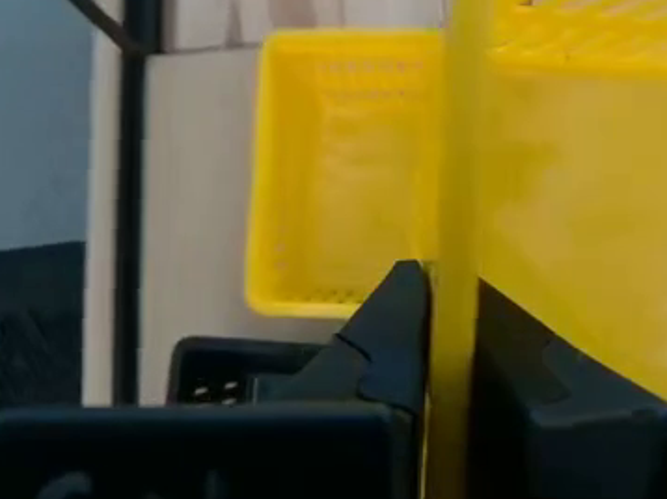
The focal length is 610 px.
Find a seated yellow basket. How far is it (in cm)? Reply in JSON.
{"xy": [336, 166], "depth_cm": 28.9}
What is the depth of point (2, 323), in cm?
63.2
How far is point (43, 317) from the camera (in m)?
0.621
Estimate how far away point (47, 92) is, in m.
1.347
